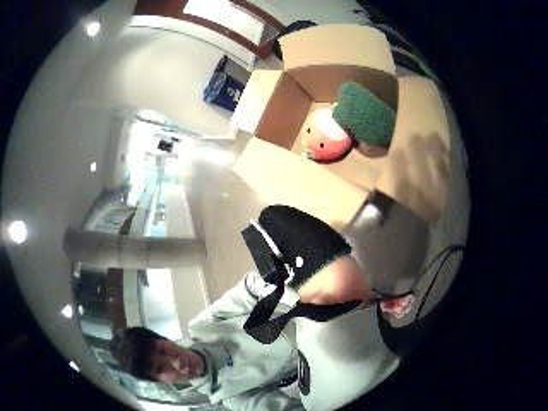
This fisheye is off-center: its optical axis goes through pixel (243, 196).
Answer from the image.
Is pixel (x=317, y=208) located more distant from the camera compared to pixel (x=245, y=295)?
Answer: no
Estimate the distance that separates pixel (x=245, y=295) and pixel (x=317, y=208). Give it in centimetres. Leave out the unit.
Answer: 51.5
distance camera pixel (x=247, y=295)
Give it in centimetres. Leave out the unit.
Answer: 47.4
